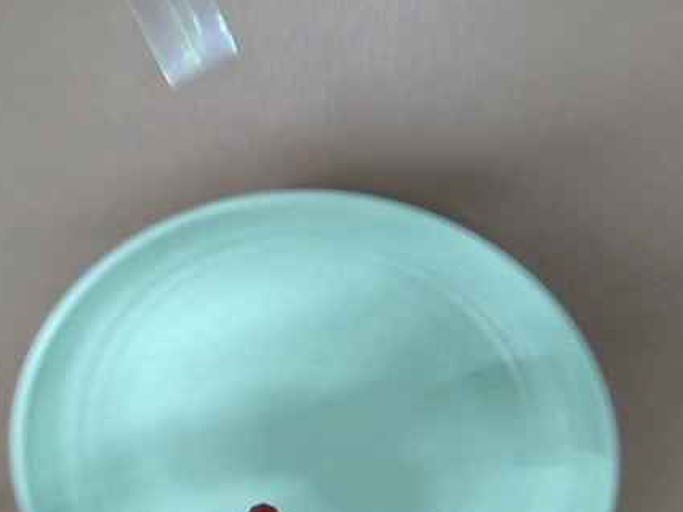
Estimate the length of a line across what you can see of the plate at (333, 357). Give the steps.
Actual size: about 18.6 cm
Opposite edges: (17, 390), (614, 429)
Apparent size = sqrt((614 - 17)^2 + (429 - 390)^2) = 598 px
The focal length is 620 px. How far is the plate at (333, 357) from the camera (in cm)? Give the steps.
Distance = focal length * actual size / apparent size = 620 * 18.6 / 598 = 19.3 cm
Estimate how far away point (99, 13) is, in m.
0.184
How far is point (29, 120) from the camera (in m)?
0.196
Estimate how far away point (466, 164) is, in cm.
19.1
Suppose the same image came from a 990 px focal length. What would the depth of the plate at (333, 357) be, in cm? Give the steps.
Distance = focal length * actual size / apparent size = 990 * 18.6 / 598 = 30.8 cm
